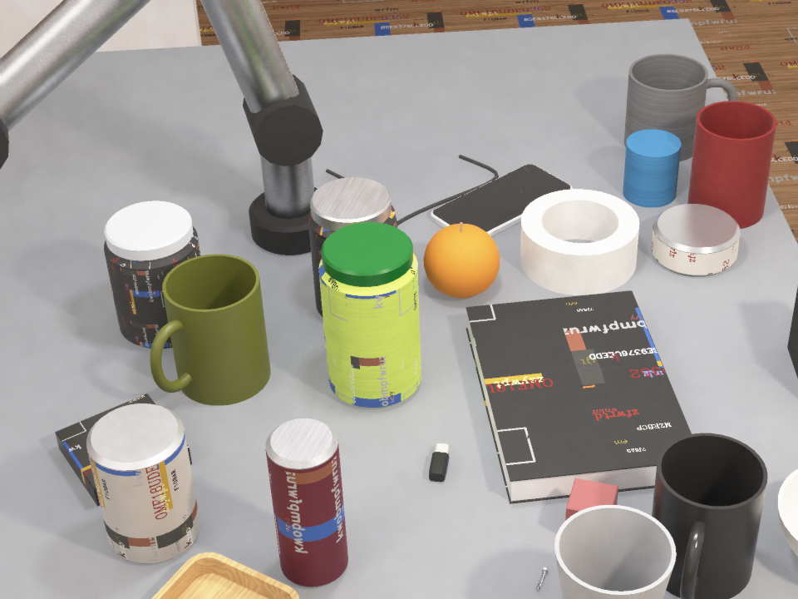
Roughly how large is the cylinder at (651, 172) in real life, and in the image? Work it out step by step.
Actual span ≈ 8.3 cm
Edge pixels: (649, 207), (654, 129)
Span in pixels = sqrt((654 - 649)^2 + (207 - 129)^2) = 78 px
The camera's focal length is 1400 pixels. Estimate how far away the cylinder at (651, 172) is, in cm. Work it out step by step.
Depth = focal length * actual span / span in pixels = 1400 * 8.3 / 78 = 149.0 cm
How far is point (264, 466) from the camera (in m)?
1.188
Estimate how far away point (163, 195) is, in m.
1.533
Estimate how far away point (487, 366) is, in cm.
124.1
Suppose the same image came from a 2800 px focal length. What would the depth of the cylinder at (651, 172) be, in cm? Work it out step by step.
Depth = focal length * actual span / span in pixels = 2800 * 8.3 / 78 = 297.9 cm
